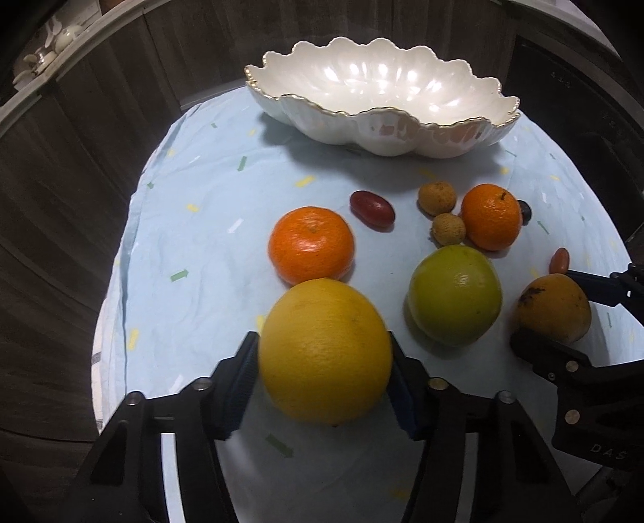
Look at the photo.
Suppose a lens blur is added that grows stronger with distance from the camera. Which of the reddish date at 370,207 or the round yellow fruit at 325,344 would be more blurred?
the reddish date
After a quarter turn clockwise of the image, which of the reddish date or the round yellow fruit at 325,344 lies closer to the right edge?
the reddish date
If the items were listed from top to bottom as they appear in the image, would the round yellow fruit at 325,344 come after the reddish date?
yes
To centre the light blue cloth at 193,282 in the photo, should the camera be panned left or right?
left
